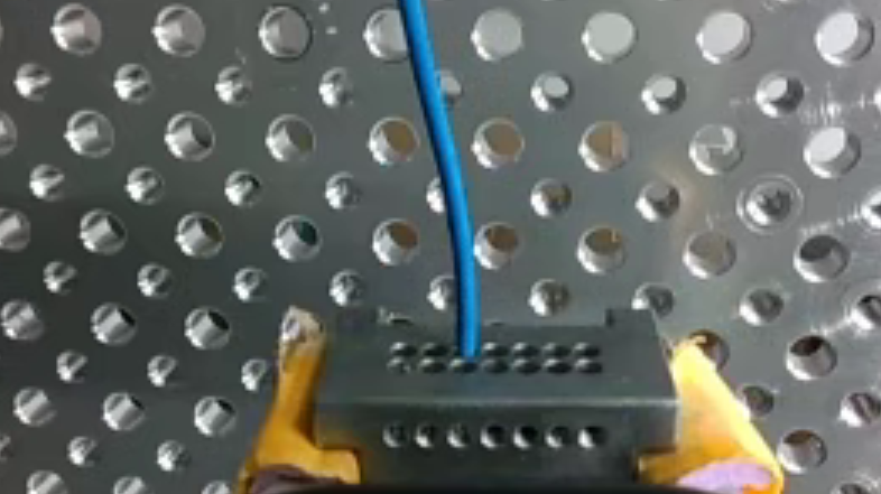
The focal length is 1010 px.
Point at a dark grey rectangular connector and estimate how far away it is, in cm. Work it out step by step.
Location: (539, 411)
Endpoints: (317, 400), (673, 395)
Span in the image = √((673 − 317)² + (400 − 395)²) = 356 px
Real span ≈ 4.5 cm
Depth = focal length × real span / span in the image = 1010 × 4.5 / 356 = 12.8 cm
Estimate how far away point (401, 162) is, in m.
0.193
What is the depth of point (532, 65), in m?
0.184
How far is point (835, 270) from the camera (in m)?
0.189
